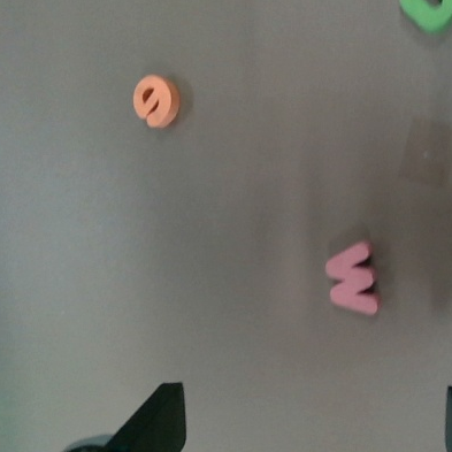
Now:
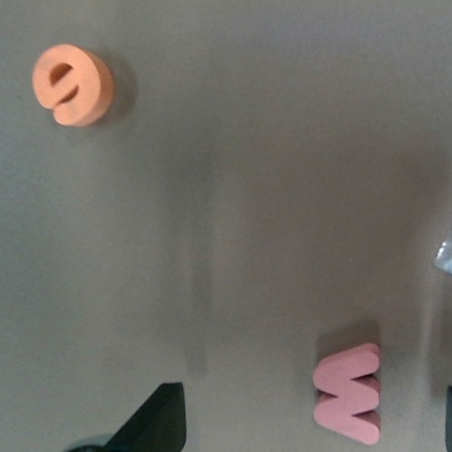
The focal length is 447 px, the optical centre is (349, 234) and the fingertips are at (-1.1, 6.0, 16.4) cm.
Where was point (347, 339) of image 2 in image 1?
[347, 241]
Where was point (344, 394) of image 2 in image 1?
[348, 278]
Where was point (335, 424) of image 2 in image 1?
[344, 303]
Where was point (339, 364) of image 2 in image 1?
[342, 256]
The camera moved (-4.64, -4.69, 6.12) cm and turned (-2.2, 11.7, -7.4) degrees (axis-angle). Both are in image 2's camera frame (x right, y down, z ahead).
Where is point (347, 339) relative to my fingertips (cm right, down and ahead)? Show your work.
In image 1: (347, 241)
Lens distortion: small
Without the rotation = (347, 241) rotated by (2.2, -11.7, 7.4) degrees = (255, 217)
Disparity in y = 217 − 339 = -122 px
Pixels from centre = 217 − 234 = -17 px
Depth = (focal length × move down − pixels from centre × move ahead) ÷ disparity = (447 × (-4.69) − (-17) × 6.12) ÷ (-122) = (-2096.43 − (-104.04)) ÷ (-122) = -1992.39 ÷ (-122) = 16.3 cm
Right of the camera = (x − centre x) × depth ÷ focal length = (347 − 349) × 16.3 ÷ 447 = -0.1 cm
Down from the camera = (y − centre y) × depth ÷ focal length = (339 − 234) × 16.3 ÷ 447 = 3.8 cm
Offset = (right, down, depth) − fingertips = (-0.1, 3.8, 16.3) − (-1.1, 6.0, 16.4) = (1.0, -2.2, -0.1) cm
Would the fingertips close on that exact spot? no
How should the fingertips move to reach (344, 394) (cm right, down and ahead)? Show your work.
In image 1: (348, 278)
Lens distortion: small
Without the rotation = (348, 278) rotated by (2.2, -11.7, 7.4) degrees = (251, 255)
Disparity in y = 255 − 394 = -139 px
Pixels from centre = 255 − 234 = 21 px
Depth = (focal length × move down − pixels from centre × move ahead) ÷ disparity = (447 × (-4.69) − 21 × 6.12) ÷ (-139) = (-2096.43 − 128.52) ÷ (-139) = -2224.95 ÷ (-139) = 16.0 cm
Right of the camera = (x − centre x) × depth ÷ focal length = (344 − 349) × 16.0 ÷ 447 = -0.2 cm
Down from the camera = (y − centre y) × depth ÷ focal length = (394 − 234) × 16.0 ÷ 447 = 5.7 cm
Offset = (right, down, depth) − fingertips = (-0.2, 5.7, 16.0) − (-1.1, 6.0, 16.4) = (0.9, -0.3, -0.4) cm
Would the fingertips close on that exact spot? yes
